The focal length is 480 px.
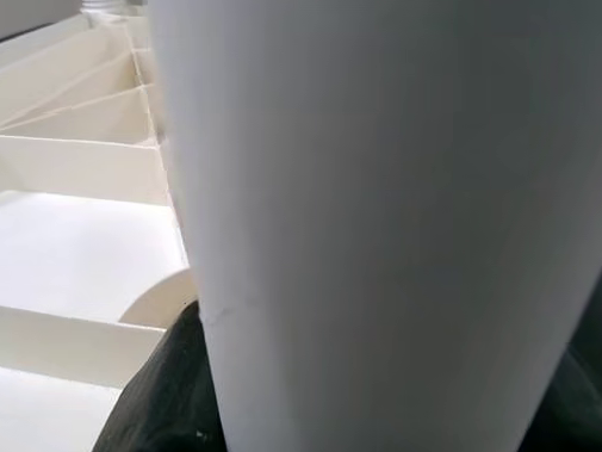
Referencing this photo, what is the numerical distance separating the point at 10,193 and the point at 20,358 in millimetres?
107

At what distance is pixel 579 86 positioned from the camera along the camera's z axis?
0.143 ft

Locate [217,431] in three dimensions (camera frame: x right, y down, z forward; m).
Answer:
(-0.010, 0.025, 0.059)

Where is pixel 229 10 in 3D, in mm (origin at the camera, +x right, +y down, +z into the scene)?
(-7, -20, 44)

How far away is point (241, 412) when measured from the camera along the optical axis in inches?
2.27

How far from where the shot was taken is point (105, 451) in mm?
57

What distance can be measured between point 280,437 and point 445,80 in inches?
1.68

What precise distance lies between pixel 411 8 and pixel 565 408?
4.9cm

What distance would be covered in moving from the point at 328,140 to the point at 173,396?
0.037 metres

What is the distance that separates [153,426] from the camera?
56 mm

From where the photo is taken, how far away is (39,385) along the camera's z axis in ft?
0.419

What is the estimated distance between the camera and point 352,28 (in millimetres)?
42

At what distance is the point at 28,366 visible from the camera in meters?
0.130

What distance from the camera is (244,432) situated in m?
0.058

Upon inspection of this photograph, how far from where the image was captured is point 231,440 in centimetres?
6.0

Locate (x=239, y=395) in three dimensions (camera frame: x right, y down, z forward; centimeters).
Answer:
(-0.7, 2.0, 5.7)
